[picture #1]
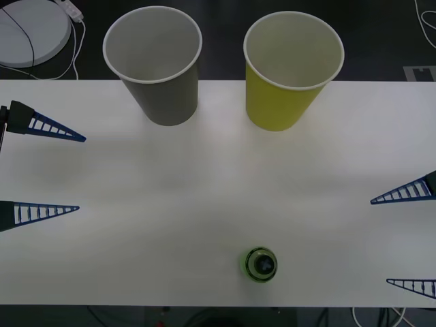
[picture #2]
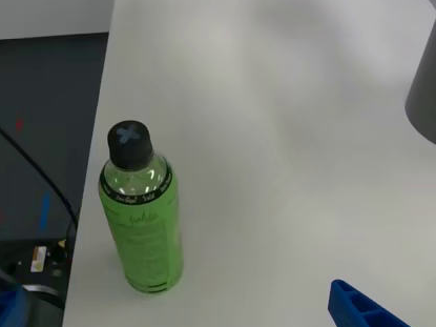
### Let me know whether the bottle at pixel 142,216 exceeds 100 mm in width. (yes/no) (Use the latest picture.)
No.

